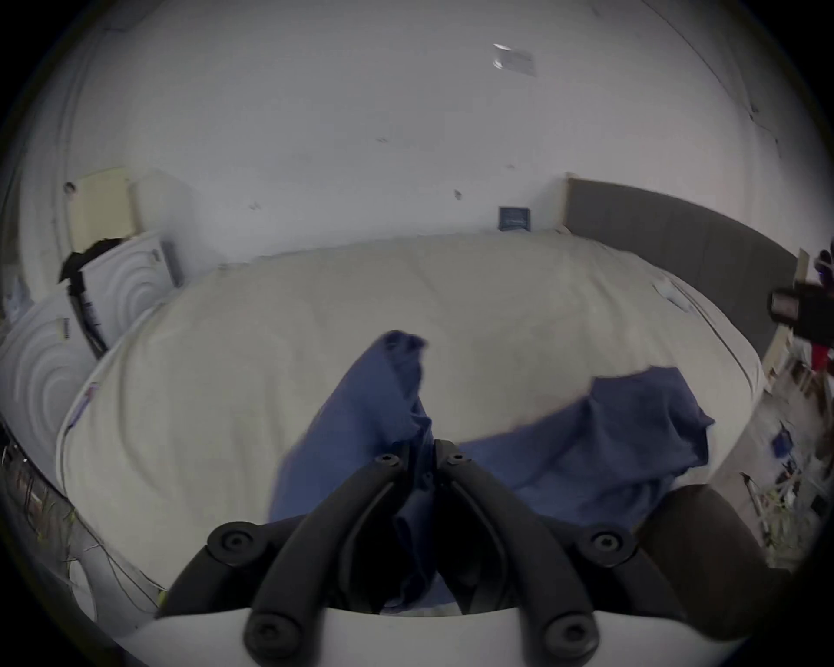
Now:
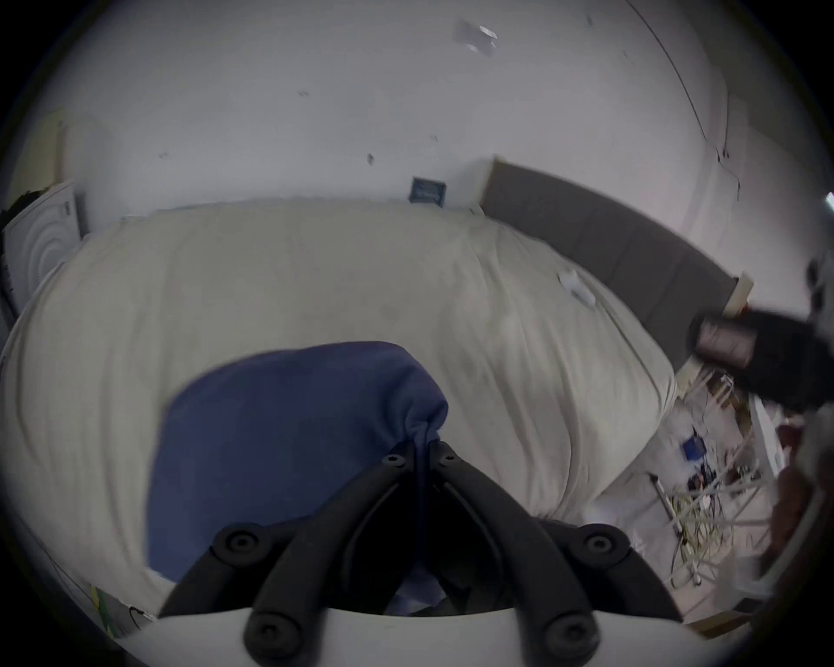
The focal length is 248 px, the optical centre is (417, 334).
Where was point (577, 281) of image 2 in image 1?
[671, 287]
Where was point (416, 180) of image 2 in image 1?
[502, 209]
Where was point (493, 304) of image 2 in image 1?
[614, 319]
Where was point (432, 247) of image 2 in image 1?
[547, 272]
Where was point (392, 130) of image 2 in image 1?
[471, 163]
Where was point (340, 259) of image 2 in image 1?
[478, 290]
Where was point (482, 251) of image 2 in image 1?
[588, 271]
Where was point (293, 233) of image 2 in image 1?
[420, 270]
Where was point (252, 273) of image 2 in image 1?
[403, 307]
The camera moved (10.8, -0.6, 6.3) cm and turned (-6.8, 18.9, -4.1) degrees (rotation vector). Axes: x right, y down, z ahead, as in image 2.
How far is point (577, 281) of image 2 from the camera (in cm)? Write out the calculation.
Same point in image 1: (671, 287)
Lens distortion: too large to triangulate
Estimated depth ≈ 56.8 cm
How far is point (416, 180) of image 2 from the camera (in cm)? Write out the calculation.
Same point in image 1: (502, 209)
Lens distortion: too large to triangulate
Estimated depth ≈ 103.7 cm
